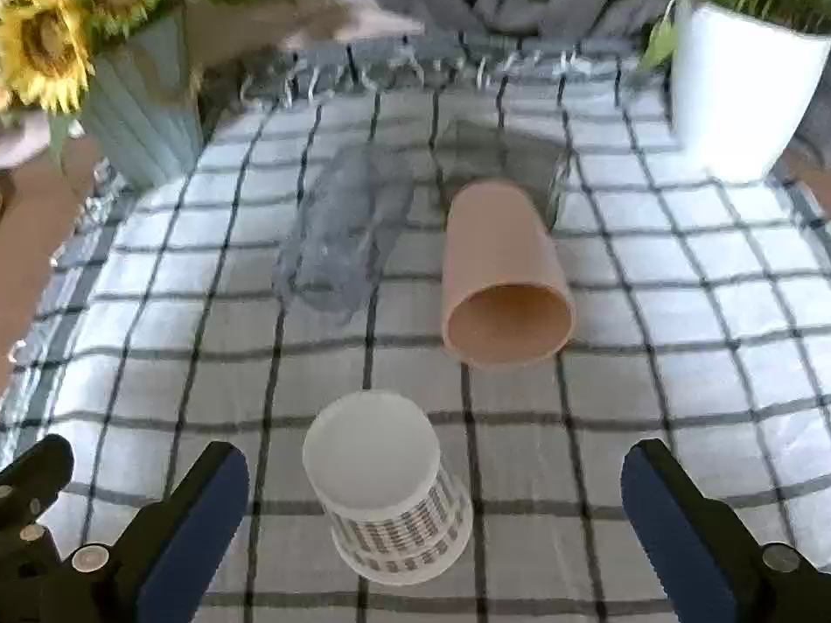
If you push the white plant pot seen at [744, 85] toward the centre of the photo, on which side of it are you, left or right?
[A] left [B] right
[B] right

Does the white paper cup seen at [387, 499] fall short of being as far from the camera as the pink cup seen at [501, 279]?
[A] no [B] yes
[B] yes

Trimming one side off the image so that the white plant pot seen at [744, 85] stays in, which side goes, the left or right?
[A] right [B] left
[B] left

